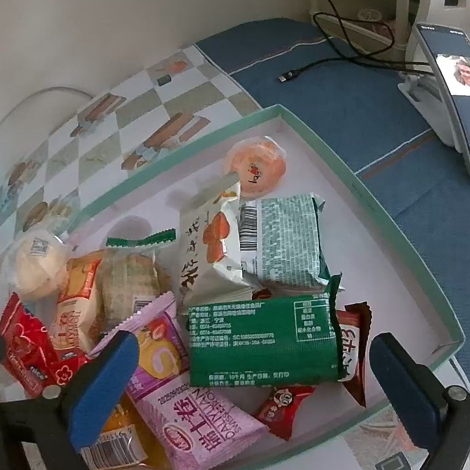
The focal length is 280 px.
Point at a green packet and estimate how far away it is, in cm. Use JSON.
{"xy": [273, 342], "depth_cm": 12.1}
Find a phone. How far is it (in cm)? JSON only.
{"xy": [468, 121], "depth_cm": 17.1}
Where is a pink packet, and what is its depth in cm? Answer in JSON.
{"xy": [200, 429], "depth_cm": 12.3}
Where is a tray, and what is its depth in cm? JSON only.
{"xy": [383, 272], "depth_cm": 17.3}
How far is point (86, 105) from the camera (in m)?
0.359
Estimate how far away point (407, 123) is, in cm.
22.5
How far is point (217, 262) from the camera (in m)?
0.152
